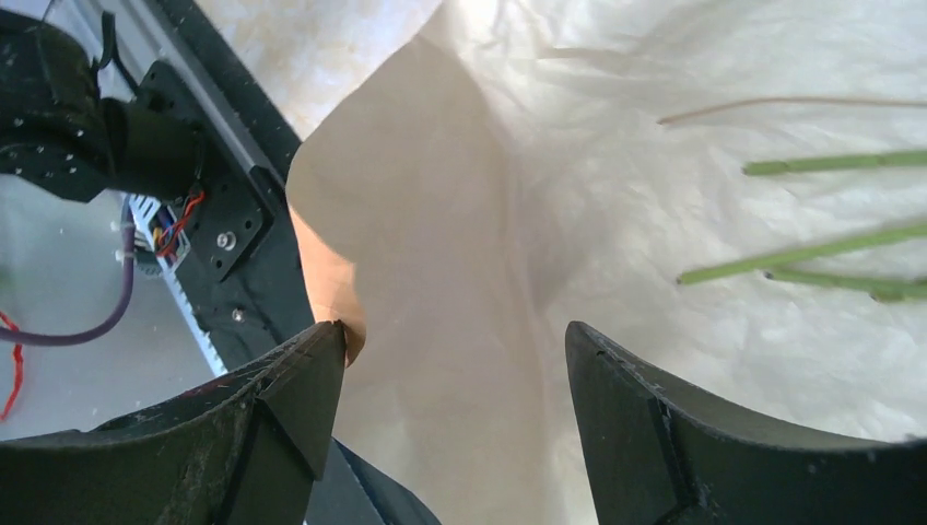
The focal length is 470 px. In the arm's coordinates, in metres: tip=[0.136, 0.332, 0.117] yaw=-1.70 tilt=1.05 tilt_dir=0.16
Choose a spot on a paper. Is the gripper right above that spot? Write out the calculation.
Paper: at (519, 208)
Where the gripper would land: (546, 326)
Offset right in the image ≈ -0.012 m
Offset up in the image ≈ 0.062 m
Image right, in the arm's axes = (cos(yaw), sin(yaw)) = (cos(-1.70), sin(-1.70)) = (-0.129, -0.992)
Image up, in the arm's axes = (-sin(yaw), cos(yaw)) = (0.992, -0.129)
Move = offset right × image right + offset up × image up = -0.012 × (-0.129, -0.992) + 0.062 × (0.992, -0.129) = (0.063, 0.004) m
Goal = tip + move = (0.136, 0.332) + (0.063, 0.004) = (0.199, 0.336) m
Length of the move = √(0.063² + 0.004²) = 0.063 m
Lined up (within 0.02 m)? 0.063 ≥ 0.02, so no
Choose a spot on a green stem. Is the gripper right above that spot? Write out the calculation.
Green stem: at (887, 237)
Where the gripper would land: (546, 326)
Offset right in the image ≈ 0.138 m
Offset up in the image ≈ 0.035 m
Image right, in the arm's axes = (cos(yaw), sin(yaw)) = (cos(-1.70), sin(-1.70)) = (-0.129, -0.992)
Image up, in the arm's axes = (-sin(yaw), cos(yaw)) = (0.992, -0.129)
Move = offset right × image right + offset up × image up = 0.138 × (-0.129, -0.992) + 0.035 × (0.992, -0.129) = (0.017, -0.141) m
Goal = tip + move = (0.136, 0.332) + (0.017, -0.141) = (0.153, 0.191) m
Length of the move = √(0.017² + (-0.141)²) = 0.142 m
Lined up (within 0.02 m)? 0.142 ≥ 0.02, so no
